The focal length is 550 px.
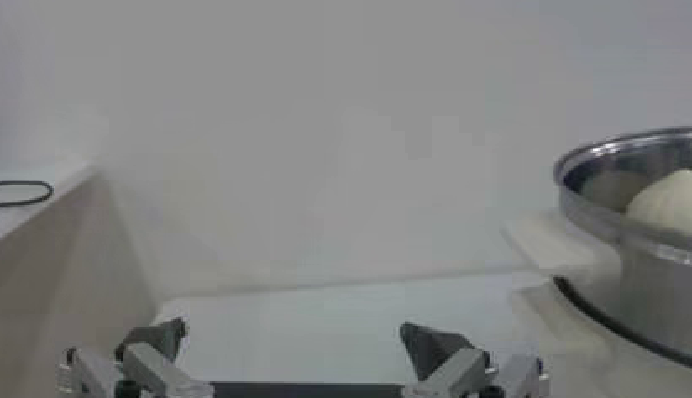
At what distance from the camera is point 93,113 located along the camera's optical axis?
68.1 centimetres

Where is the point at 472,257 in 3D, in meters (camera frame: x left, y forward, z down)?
(-0.164, 0.760, 0.077)

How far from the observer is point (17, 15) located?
64.4cm

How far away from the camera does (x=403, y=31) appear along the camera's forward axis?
0.680 meters

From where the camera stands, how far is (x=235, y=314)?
0.699m

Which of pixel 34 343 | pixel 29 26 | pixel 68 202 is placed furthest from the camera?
pixel 34 343

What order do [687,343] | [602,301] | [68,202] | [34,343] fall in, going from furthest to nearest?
[34,343] → [68,202] → [602,301] → [687,343]

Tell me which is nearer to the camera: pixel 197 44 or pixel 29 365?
pixel 197 44

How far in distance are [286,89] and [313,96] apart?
0.035 m

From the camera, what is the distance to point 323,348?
620mm

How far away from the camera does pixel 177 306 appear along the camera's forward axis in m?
0.732

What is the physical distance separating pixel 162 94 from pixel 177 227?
0.179m

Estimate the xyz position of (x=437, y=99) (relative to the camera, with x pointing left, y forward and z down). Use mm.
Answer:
(-110, 704, -123)

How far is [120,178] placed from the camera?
70.7cm

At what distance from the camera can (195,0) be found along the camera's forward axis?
653mm

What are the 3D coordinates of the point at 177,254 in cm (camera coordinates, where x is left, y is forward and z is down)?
(23.4, 74.0, 7.6)

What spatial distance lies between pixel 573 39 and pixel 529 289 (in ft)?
1.254

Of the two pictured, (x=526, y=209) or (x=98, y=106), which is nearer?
(x=98, y=106)

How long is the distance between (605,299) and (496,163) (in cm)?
38.4

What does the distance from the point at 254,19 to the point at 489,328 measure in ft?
1.481

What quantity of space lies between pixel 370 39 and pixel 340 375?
391 mm

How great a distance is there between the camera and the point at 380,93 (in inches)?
27.45

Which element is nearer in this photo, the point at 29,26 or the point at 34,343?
the point at 29,26
